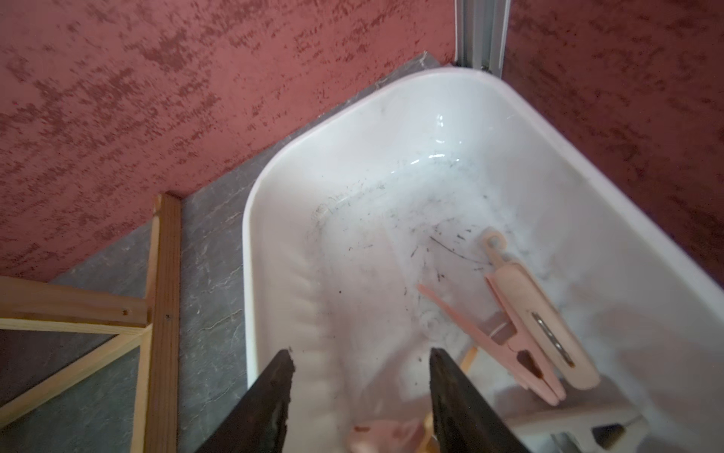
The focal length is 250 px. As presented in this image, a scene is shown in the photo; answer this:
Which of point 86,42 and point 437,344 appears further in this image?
point 86,42

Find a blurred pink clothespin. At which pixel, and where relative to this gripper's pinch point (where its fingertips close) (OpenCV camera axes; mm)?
(379,432), offset (11, 53, 39)

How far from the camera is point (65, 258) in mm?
321

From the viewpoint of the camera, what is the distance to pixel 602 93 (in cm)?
16.5

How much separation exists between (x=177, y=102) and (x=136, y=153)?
71 millimetres

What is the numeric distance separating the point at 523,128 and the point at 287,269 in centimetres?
15.7

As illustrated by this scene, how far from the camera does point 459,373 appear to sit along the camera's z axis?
0.274ft

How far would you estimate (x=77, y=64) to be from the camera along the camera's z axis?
0.621 ft

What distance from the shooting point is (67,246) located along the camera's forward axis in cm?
30.8

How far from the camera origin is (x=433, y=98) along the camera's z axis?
0.548 feet

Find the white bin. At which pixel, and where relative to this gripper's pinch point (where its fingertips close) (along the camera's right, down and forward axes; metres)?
[251,219], offset (-0.069, -0.052, 0.069)

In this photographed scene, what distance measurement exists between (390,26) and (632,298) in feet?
0.844

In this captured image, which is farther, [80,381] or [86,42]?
[80,381]

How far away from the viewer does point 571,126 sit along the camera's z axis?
195 millimetres

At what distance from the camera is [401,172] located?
208 mm

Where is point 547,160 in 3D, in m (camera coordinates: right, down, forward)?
(0.091, -0.027, 0.122)

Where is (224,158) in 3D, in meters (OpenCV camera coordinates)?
(-0.149, -0.066, 0.284)

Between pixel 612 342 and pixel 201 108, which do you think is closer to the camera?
pixel 612 342

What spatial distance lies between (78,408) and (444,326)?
33.6 cm
